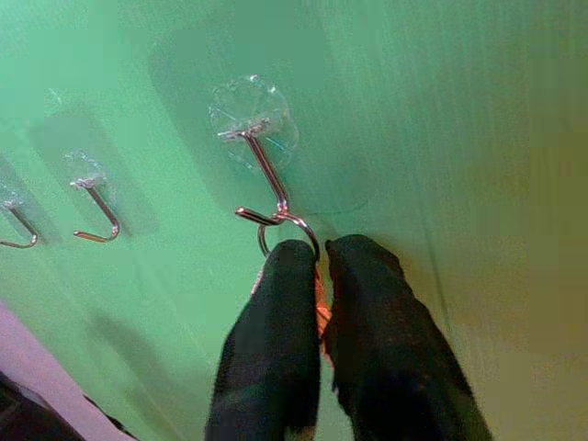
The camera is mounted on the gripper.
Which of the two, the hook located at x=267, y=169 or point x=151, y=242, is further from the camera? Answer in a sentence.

Out of the hook located at x=267, y=169 and point x=151, y=242, the one further from the camera is point x=151, y=242.

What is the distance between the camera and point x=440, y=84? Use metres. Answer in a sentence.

In camera coordinates, point x=440, y=84 has a depth of 0.074 metres.

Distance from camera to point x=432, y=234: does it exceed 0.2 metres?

No

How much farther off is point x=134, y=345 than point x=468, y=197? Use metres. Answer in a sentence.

Subtracting the depth of point x=468, y=197 from that of point x=134, y=345 gives 0.147 metres.

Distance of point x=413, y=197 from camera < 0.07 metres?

No

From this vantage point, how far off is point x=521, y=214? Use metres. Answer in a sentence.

Point x=521, y=214 is at a depth of 0.080 metres.

